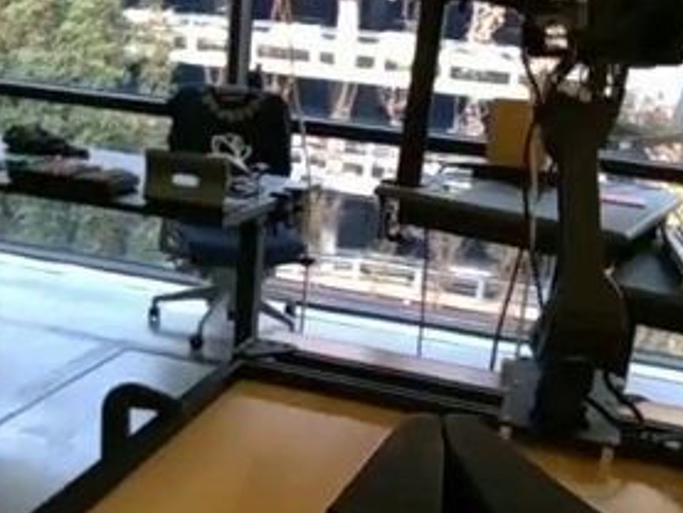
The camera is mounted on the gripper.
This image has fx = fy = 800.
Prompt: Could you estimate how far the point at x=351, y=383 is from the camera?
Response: Around 90.9 centimeters.

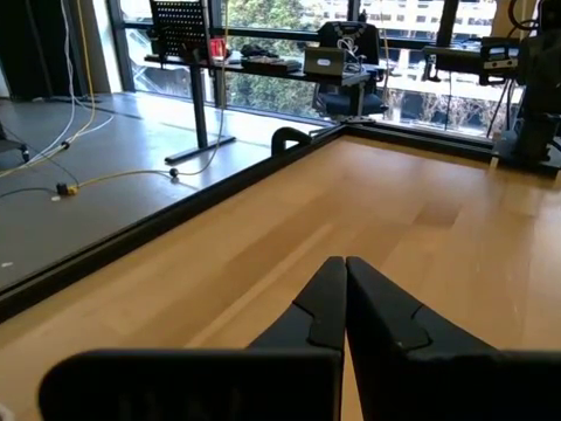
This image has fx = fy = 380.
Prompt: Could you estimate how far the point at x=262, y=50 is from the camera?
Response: Around 267.2 centimeters.

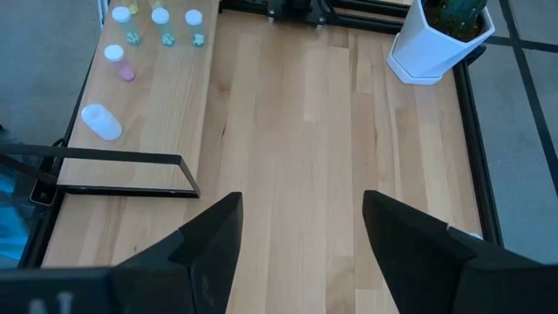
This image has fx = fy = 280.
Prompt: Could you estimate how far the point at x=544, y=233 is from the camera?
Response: Around 148.4 centimeters.

